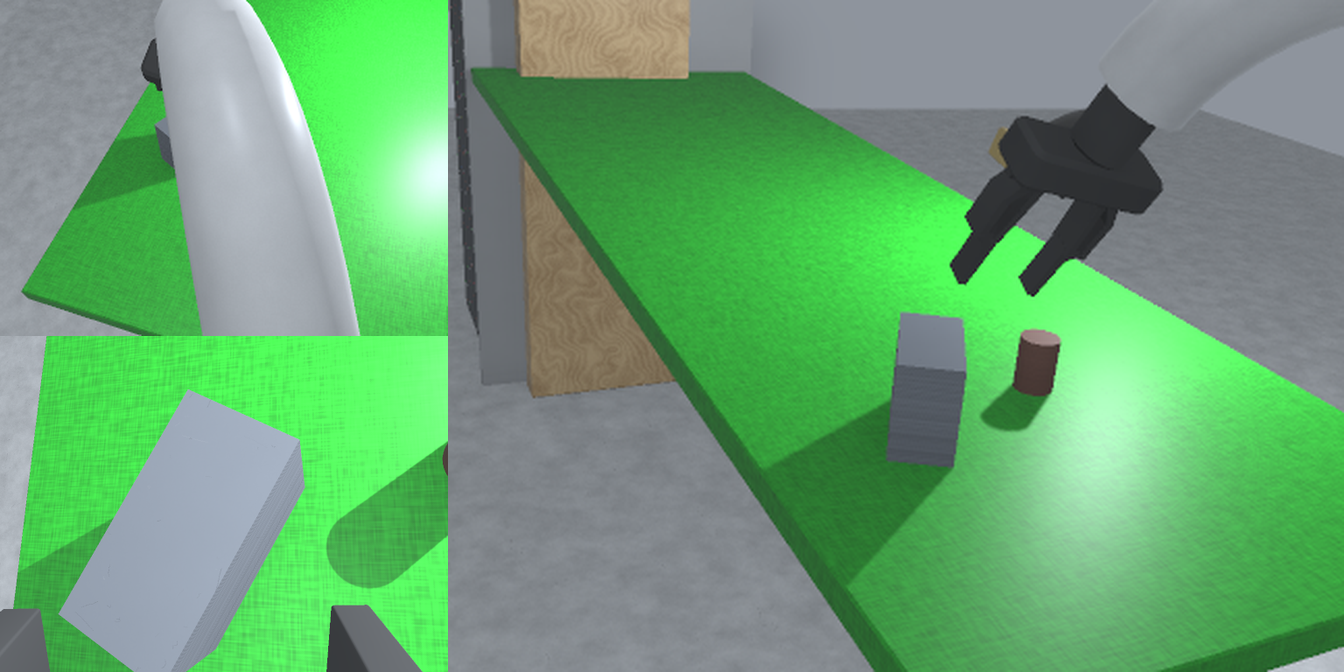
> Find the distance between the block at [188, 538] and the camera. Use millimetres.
153 millimeters
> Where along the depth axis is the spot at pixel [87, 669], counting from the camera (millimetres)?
243 millimeters
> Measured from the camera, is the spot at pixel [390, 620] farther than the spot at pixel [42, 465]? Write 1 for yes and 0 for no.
0
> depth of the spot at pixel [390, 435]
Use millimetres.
226 millimeters
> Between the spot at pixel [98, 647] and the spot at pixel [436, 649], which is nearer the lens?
The spot at pixel [436, 649]
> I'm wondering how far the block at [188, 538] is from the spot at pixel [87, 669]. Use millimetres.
150 millimeters
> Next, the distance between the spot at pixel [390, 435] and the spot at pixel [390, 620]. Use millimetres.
108 millimeters
